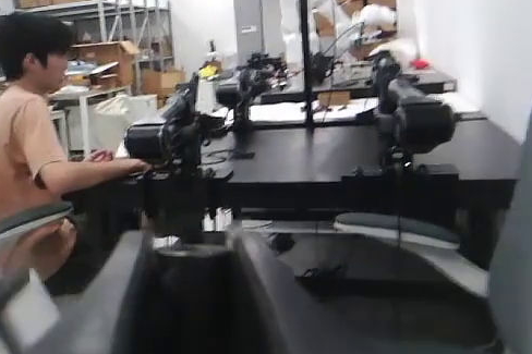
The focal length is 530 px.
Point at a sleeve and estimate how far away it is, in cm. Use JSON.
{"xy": [33, 126], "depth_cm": 151.1}
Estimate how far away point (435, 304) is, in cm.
201.7
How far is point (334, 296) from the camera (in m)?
2.14
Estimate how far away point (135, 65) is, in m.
5.93
